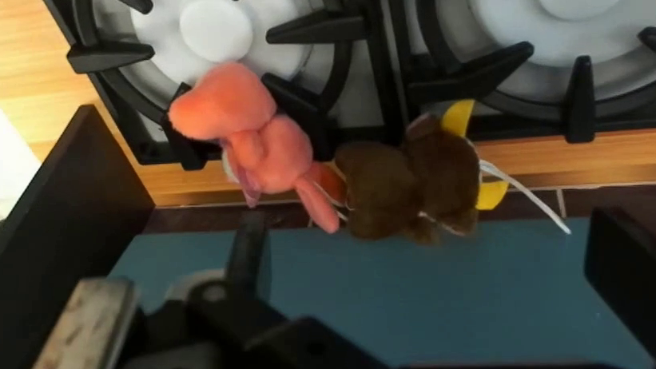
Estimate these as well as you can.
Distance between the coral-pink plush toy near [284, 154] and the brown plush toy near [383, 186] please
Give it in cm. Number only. 4.4
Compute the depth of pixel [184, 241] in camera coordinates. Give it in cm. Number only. 30.5
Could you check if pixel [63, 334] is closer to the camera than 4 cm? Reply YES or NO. NO.
